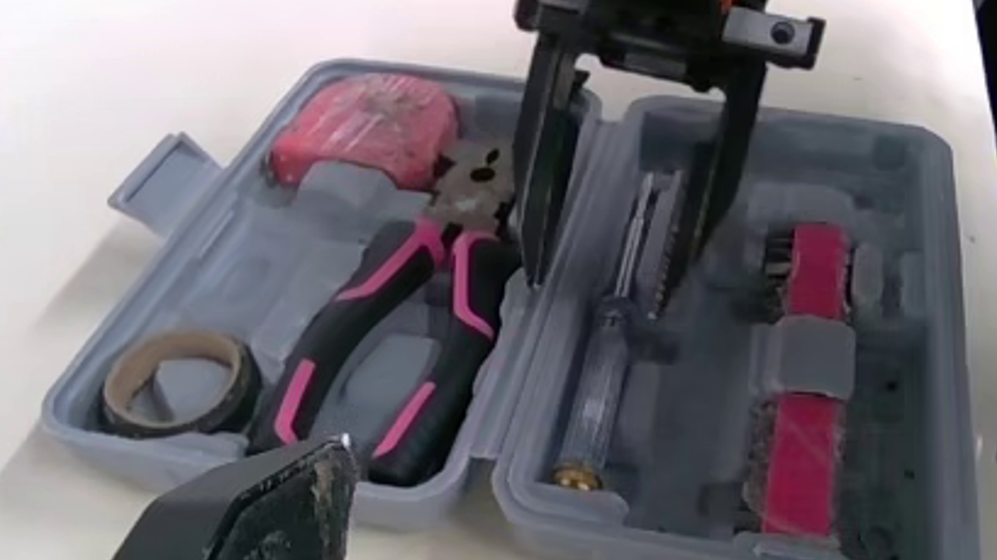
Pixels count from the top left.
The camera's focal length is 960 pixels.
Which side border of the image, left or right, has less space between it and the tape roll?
left
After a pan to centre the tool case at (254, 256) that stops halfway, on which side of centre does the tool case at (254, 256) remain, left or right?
left
